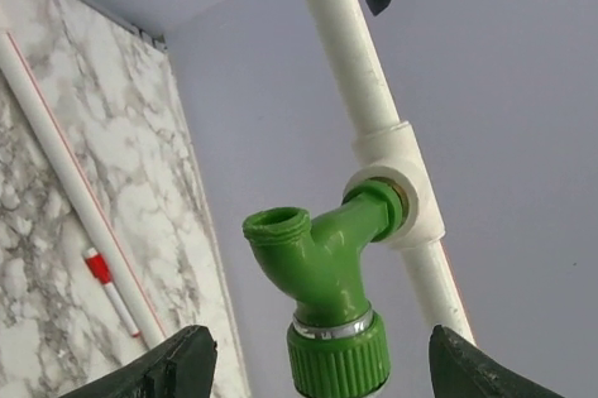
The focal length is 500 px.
The gap from the gripper tips to the curved spout seen at [324, 297] is around 1.9 cm.
Measured sideways from the fingers, the position of the white plastic T-socket seen at [400, 204] is 3.4 cm right.
In the gripper's forward direction, the gap from the tips to the white plastic T-socket seen at [400, 204] measures 8.5 cm.
